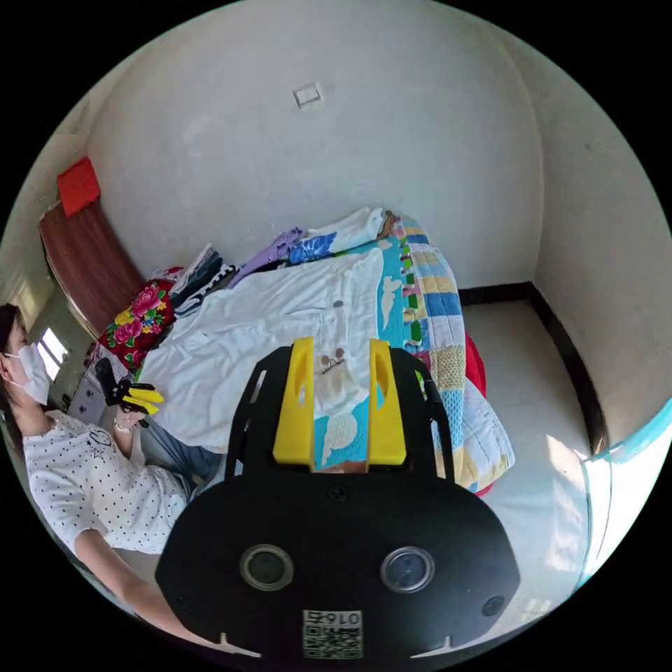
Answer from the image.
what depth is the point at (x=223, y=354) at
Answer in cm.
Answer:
48.2 centimeters
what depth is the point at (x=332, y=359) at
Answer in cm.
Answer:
35.8 centimeters
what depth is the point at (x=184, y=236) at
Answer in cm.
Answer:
103.5 centimeters
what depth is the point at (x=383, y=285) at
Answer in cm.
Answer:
46.1 centimeters
